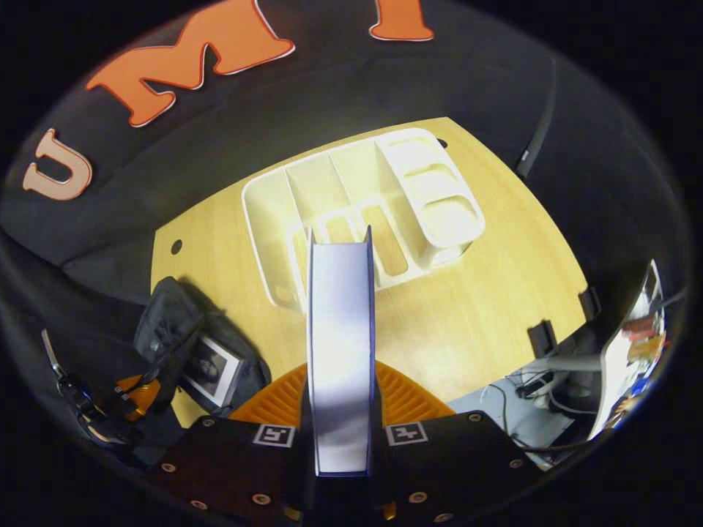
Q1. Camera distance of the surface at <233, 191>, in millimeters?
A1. It's 594 mm away.

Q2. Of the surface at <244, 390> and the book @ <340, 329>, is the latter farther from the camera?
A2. no

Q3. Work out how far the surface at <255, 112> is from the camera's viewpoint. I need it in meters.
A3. Estimated at 0.360 m.

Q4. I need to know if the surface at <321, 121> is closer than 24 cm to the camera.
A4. no

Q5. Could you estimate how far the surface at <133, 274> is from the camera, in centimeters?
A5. The surface at <133, 274> sits about 64.3 cm away.

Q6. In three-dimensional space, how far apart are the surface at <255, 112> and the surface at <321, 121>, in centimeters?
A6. I get 15.9 cm.

